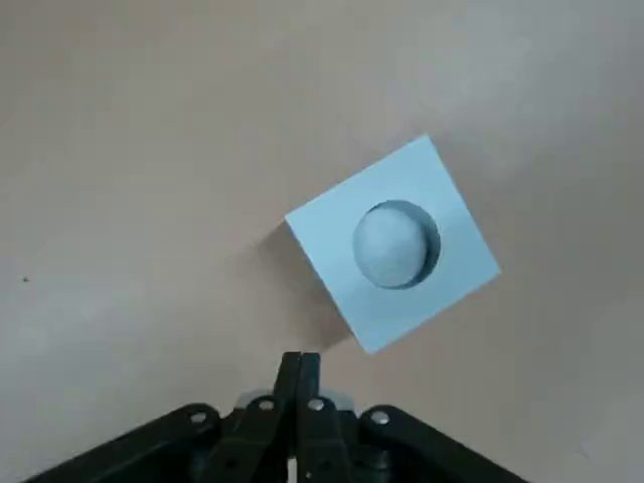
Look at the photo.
Input: For a two-finger grasp, how wide is the block @ (392,242) in cm? Tell me briefly.
Output: Maybe 8.9 cm.
Input: Say the depth of the block @ (392,242). Answer in cm. Tell me briefly.
Output: Roughly 22.6 cm.
